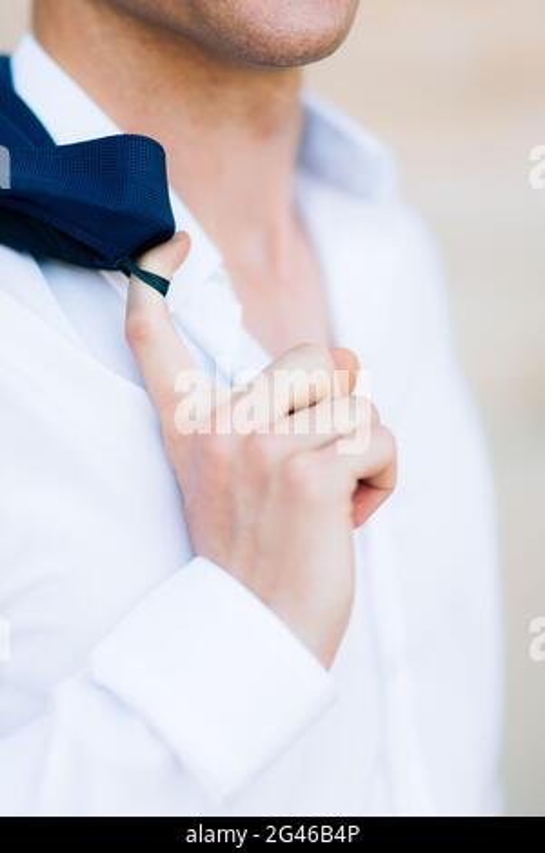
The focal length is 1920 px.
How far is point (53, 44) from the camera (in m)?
1.000
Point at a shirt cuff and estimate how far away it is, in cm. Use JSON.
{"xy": [213, 676], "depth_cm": 79.4}
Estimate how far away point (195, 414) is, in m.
0.856
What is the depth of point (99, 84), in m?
0.992
